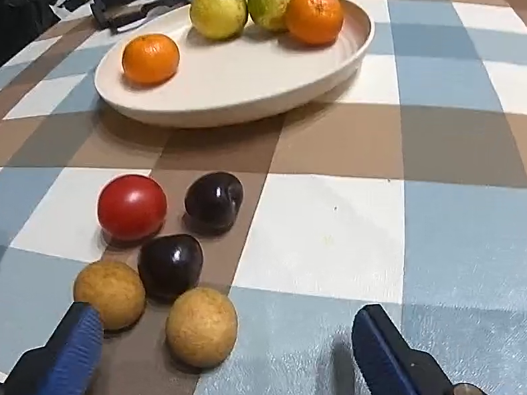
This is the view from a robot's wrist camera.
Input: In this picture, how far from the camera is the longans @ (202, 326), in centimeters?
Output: 13 centimeters
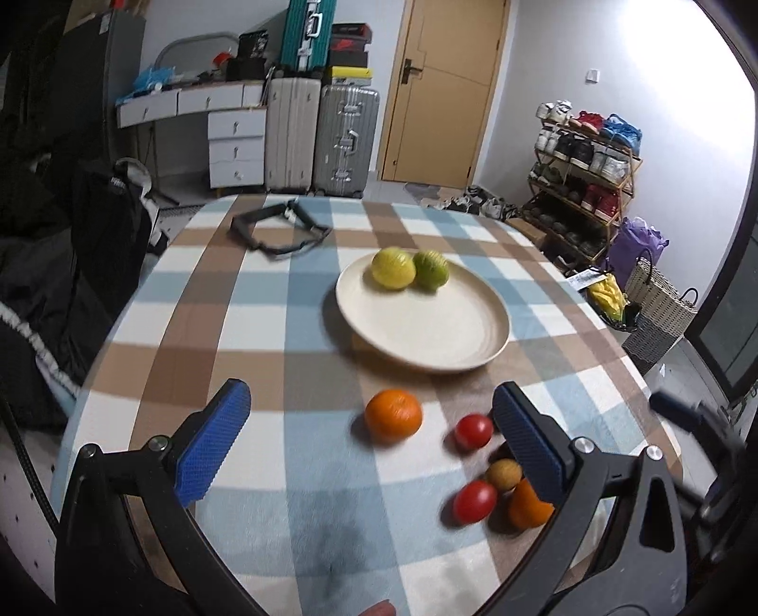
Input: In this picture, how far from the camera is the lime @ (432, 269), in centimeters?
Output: 35 centimeters
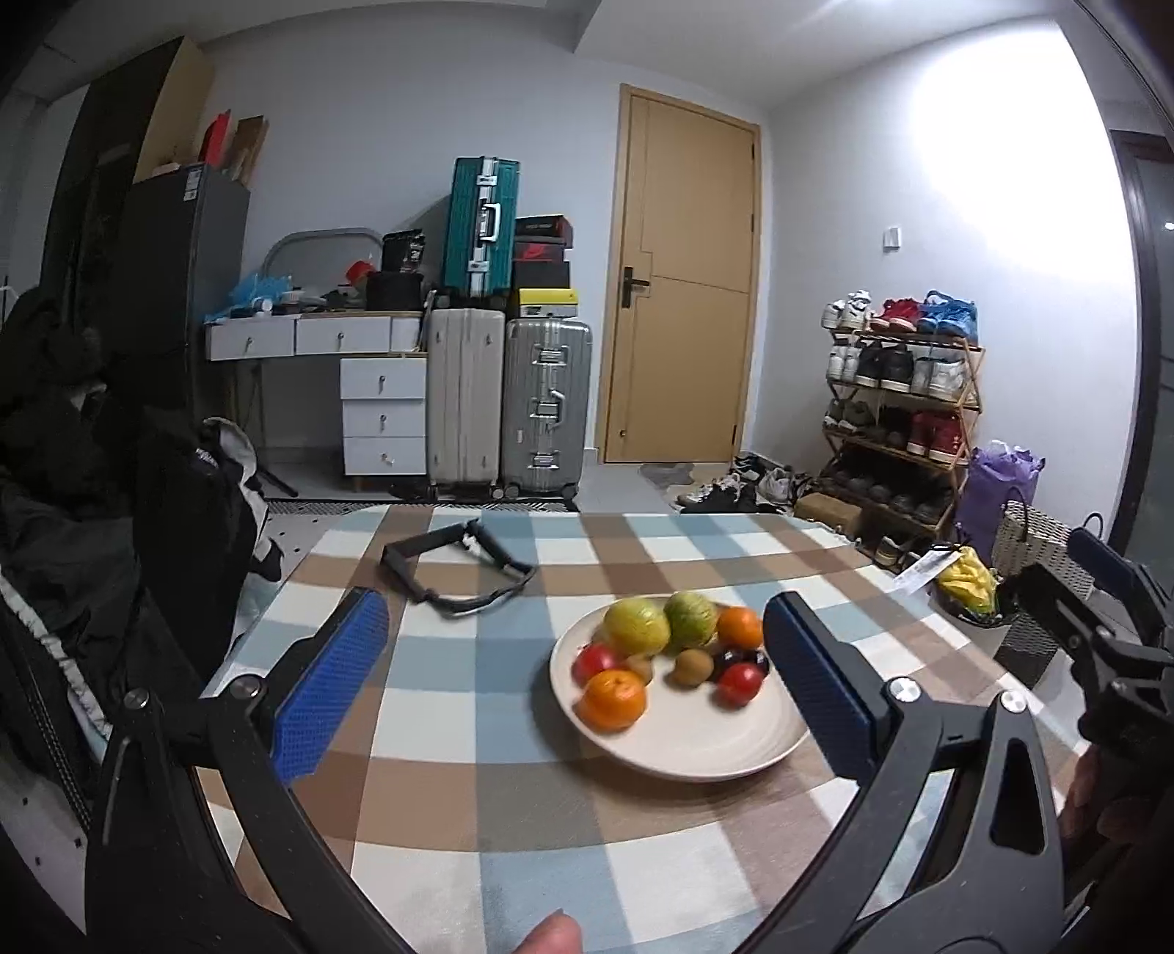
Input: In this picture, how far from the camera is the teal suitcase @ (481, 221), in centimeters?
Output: 157 centimeters
